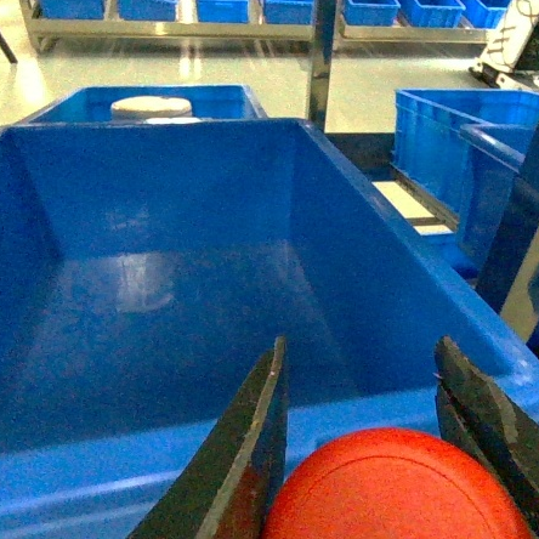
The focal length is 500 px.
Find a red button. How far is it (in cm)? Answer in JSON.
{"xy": [396, 491], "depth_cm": 6.5}
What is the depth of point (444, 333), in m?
0.28
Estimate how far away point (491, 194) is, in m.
0.60
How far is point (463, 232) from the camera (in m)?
0.69
